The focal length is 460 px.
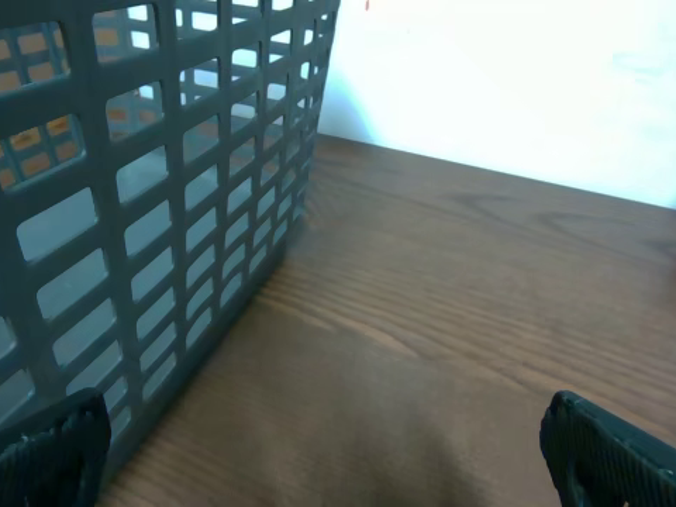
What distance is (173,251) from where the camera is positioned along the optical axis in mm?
195

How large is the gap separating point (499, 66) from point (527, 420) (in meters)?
0.407

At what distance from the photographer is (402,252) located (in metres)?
0.431

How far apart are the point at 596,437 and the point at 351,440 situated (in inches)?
8.20

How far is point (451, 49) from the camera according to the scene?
1.773ft

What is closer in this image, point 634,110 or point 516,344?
point 516,344

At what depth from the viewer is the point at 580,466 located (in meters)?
0.083

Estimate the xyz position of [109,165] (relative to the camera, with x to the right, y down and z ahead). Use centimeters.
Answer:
(-7.1, -2.7, 14.0)

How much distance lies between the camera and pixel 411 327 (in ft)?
1.148

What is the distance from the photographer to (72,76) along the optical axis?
0.117 meters

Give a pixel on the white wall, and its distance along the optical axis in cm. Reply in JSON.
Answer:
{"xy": [545, 85], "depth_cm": 52.6}

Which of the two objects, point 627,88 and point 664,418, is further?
point 627,88

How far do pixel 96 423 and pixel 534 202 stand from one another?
533mm

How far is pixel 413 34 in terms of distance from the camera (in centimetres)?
54.5

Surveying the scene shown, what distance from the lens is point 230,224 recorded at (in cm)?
24.5

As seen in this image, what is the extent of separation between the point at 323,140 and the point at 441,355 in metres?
0.396

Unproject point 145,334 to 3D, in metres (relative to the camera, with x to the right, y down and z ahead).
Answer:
(-0.085, 0.036, 0.198)

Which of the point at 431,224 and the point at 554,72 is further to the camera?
the point at 554,72
